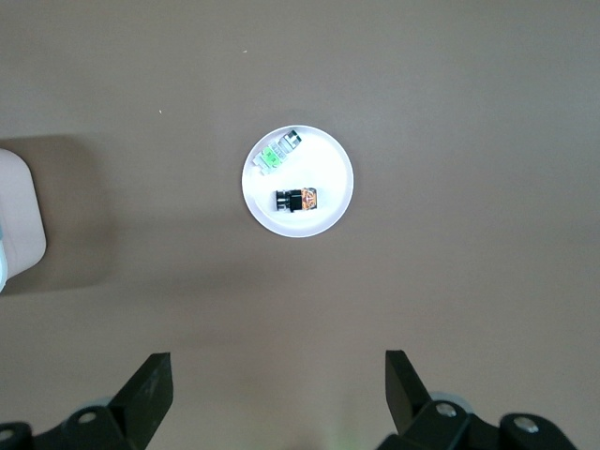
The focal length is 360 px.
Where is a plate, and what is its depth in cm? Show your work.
Pixel: (320, 164)
Endpoints: (297, 125), (297, 236)
Size in pixels = 236 - 125 = 111 px
Real size: about 18.5 cm
Depth = focal length * real size / size in pixels = 360 * 18.5 / 111 = 60.0 cm
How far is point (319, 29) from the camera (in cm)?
58.1
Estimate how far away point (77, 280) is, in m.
0.624
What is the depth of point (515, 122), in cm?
62.4
